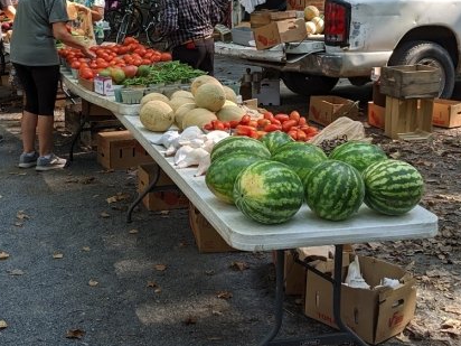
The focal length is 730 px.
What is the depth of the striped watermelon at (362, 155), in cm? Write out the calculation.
Endpoints: (329, 154), (388, 157)
Physical size ≈ 28.5 cm
Size in pixels = √((388 - 329)² + (157 - 154)²) = 59 px
Depth = focal length × physical size / size in pixels = 730 × 28.5 / 59 = 352.6 cm
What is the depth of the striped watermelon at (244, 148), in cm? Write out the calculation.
Endpoints: (210, 155), (269, 151)
Physical size ≈ 30.8 cm
Size in pixels = √((269 - 210)² + (155 - 151)²) = 59 px
Depth = focal length × physical size / size in pixels = 730 × 30.8 / 59 = 381.1 cm
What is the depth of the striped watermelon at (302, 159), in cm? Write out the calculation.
Endpoints: (275, 150), (308, 174)
Physical size ≈ 20.0 cm
Size in pixels = √((308 - 275)² + (174 - 150)²) = 41 px
Depth = focal length × physical size / size in pixels = 730 × 20.0 / 41 = 356.1 cm
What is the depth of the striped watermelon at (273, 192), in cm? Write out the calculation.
Endpoints: (233, 192), (304, 192)
Physical size ≈ 30.5 cm
Size in pixels = 304 - 233 = 71 px
Depth = focal length × physical size / size in pixels = 730 × 30.5 / 71 = 313.6 cm
